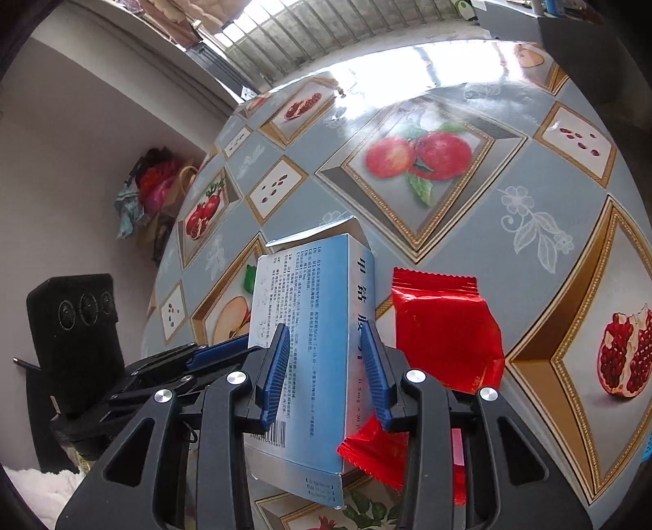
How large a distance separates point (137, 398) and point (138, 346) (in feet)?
5.178

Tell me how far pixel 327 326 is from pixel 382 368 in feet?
0.150

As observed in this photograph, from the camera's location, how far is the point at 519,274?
0.338 ft

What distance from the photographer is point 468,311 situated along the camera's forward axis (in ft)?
0.339

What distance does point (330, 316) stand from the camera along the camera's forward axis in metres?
0.124

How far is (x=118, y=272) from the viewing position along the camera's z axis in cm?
109.5

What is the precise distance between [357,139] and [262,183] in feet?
0.385

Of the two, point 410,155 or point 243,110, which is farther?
point 243,110

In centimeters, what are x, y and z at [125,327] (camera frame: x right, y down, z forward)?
(-118.4, 34.5, 111.8)

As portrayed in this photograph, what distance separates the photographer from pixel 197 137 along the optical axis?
101.9 centimetres

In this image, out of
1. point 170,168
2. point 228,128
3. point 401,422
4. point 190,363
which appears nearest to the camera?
point 401,422

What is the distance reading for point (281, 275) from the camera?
0.152 m

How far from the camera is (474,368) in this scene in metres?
0.097

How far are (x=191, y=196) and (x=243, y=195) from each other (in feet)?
0.579

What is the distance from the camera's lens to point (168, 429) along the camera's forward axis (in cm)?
5.0

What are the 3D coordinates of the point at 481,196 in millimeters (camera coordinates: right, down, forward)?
(97, -45, 128)

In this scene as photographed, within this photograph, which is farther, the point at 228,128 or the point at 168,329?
the point at 228,128
